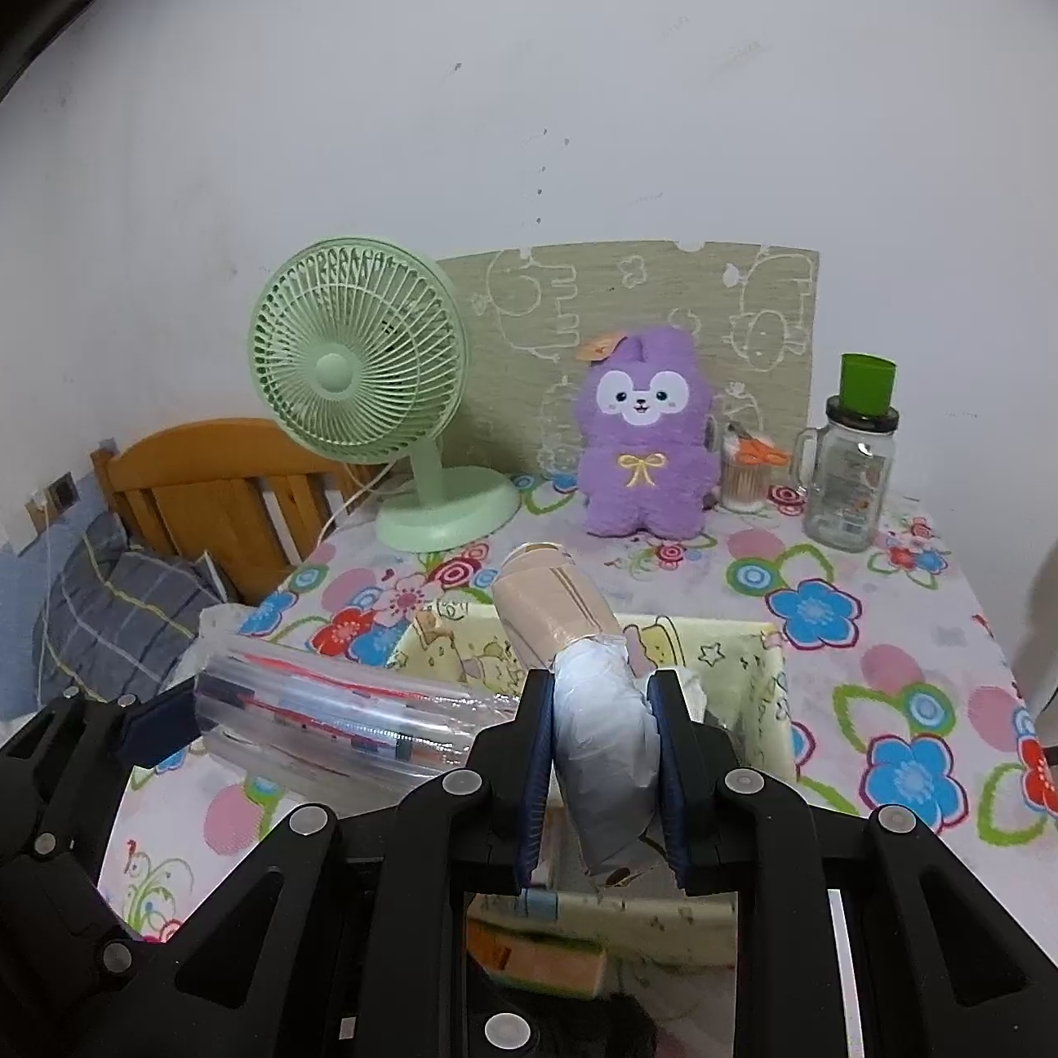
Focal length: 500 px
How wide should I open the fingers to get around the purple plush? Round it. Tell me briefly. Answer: 12 centimeters, roughly.
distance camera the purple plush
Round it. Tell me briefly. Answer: 47 centimeters.
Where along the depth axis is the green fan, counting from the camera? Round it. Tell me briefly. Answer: 34 centimeters or so.
